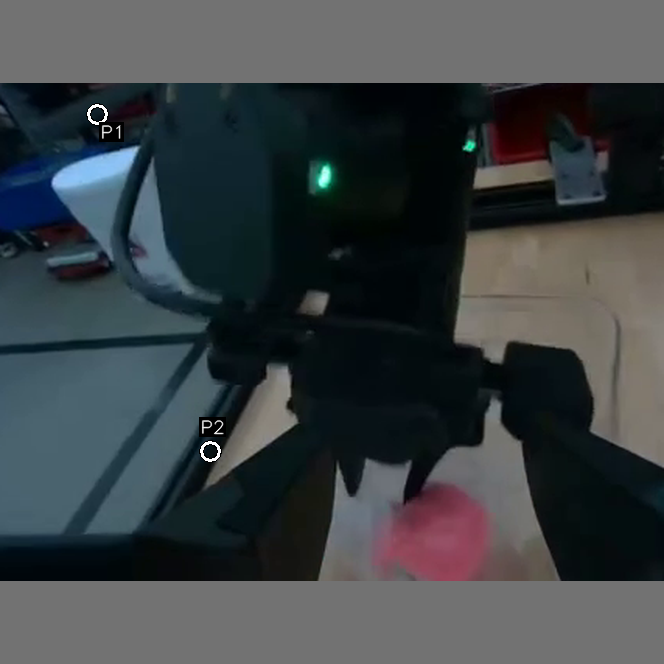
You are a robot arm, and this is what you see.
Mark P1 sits 3.387 m from the camera.
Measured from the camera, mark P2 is 0.416 m away.
